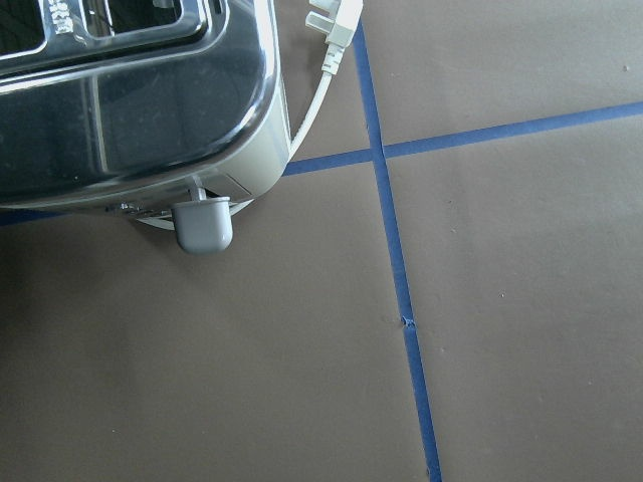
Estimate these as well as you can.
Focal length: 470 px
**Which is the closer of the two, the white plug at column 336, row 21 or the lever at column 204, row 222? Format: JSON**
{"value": "lever"}

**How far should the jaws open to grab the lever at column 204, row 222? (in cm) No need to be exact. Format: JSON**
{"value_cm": 3}

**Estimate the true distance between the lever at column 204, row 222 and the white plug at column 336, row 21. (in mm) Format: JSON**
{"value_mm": 190}

